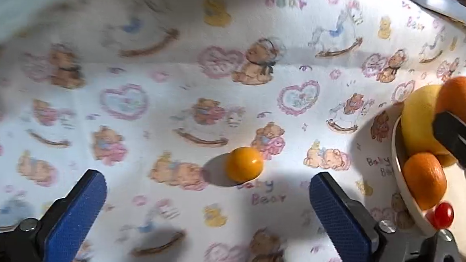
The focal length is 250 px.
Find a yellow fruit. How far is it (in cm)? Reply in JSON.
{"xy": [418, 113], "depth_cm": 15.7}
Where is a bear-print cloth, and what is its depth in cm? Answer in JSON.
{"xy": [138, 89], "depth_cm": 16.5}
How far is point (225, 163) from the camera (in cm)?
18.9
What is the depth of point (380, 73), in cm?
17.8
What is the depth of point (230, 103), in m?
0.177
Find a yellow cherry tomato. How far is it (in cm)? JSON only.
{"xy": [243, 164], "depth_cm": 17.5}
